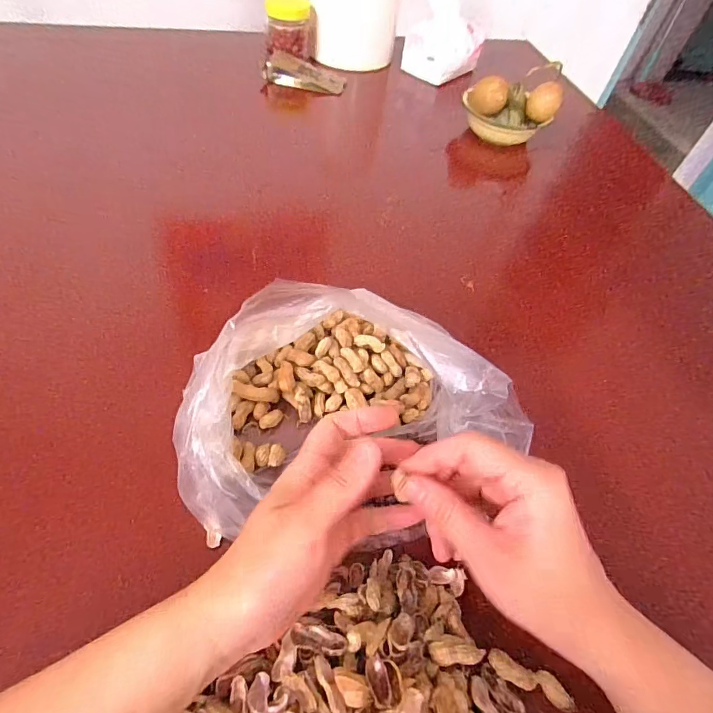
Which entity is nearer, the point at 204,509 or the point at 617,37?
the point at 204,509

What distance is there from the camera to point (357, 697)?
0.21 m

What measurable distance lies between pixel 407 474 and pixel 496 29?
1.58 meters

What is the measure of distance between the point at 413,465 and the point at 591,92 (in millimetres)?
1736

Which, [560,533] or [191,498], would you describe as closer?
[560,533]

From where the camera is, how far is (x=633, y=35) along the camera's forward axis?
1.41 meters

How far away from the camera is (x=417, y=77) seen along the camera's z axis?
0.79 m

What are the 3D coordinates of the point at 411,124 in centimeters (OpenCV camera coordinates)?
(10.7, -46.5, 88.9)

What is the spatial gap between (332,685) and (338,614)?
0.04 m

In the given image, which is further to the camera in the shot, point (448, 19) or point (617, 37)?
point (617, 37)

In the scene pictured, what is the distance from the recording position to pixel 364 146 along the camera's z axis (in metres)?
0.93

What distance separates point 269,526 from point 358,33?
0.85 metres

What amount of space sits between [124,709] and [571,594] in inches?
8.14

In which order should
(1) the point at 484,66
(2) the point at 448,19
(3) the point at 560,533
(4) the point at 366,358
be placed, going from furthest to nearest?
(1) the point at 484,66 → (2) the point at 448,19 → (4) the point at 366,358 → (3) the point at 560,533

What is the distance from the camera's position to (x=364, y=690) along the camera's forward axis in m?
0.22

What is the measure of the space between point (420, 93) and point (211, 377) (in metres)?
0.77

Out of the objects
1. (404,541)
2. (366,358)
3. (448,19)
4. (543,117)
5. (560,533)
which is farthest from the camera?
(448,19)

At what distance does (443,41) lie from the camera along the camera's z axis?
29.71 inches

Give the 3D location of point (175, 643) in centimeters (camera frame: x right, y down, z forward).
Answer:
(-8.1, 12.9, 18.7)

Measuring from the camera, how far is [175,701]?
189 mm

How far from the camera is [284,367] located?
13.69 inches

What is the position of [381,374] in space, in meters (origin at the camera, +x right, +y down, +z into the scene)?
(0.020, 0.016, 0.367)

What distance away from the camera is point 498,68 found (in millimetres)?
930
